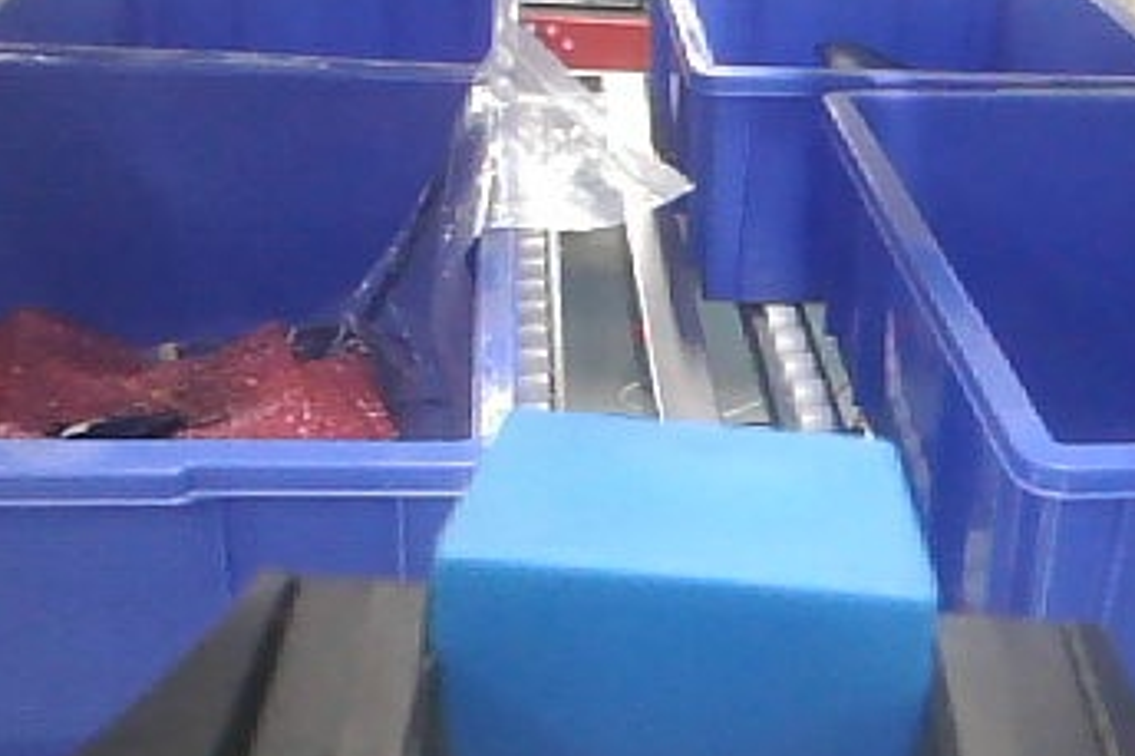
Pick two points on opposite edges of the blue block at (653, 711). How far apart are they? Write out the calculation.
Physical size ~ 3.1 cm
Edges: (448, 695), (915, 733)
Size in the image = sqrt((915 - 448)**2 + (733 - 695)**2) = 469 px
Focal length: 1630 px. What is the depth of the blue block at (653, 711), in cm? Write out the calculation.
Depth = focal length * physical size / size in the image = 1630 * 3.1 / 469 = 10.8 cm
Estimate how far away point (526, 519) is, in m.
0.109
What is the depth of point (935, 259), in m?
0.780
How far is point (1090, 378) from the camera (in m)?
1.028
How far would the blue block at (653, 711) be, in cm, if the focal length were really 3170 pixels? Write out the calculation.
Depth = focal length * physical size / size in the image = 3170 * 3.1 / 469 = 21.0 cm
